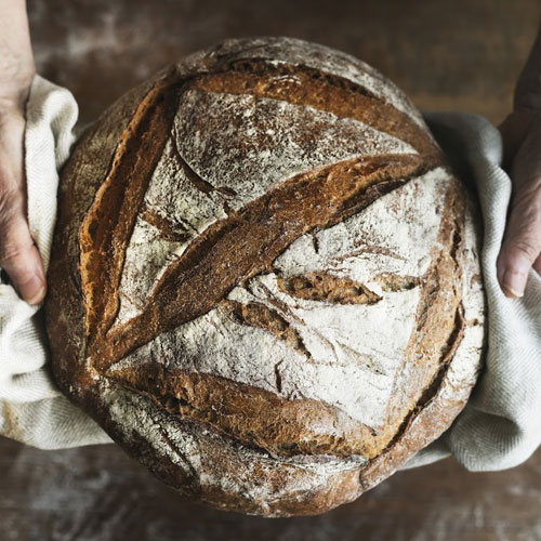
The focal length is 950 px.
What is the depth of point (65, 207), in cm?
54.8
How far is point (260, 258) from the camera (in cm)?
50.9
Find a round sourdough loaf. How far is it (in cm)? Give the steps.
Position in the image: (266, 278)
Opposite edges: (224, 44), (308, 512)
Apparent size = sqrt((308 - 224)^2 + (512 - 44)^2) = 475 px
True size: about 26.0 cm
Depth = focal length * true size / apparent size = 950 * 26.0 / 475 = 52.0 cm
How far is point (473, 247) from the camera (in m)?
0.549
